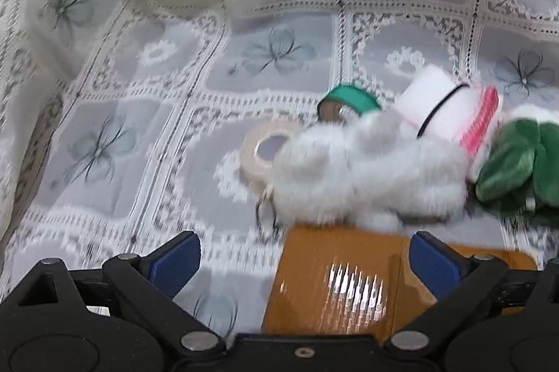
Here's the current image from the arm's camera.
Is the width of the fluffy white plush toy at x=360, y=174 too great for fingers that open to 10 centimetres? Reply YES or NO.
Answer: NO.
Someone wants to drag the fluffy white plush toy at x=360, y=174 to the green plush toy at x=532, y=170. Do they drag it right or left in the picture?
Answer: Right.
